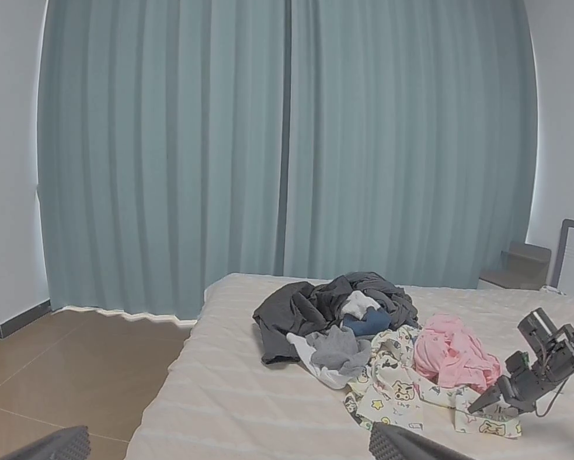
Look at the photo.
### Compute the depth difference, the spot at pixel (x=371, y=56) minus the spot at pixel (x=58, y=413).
About 0.89 m.

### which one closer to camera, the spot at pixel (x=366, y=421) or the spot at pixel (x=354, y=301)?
The spot at pixel (x=366, y=421).

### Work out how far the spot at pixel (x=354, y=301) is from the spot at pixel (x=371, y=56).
About 1.52 m.

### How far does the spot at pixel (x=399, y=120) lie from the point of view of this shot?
About 1.71 m.

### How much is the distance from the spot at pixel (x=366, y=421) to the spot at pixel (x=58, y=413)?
About 1.08 m.

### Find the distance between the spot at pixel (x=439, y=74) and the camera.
About 1.70 m.

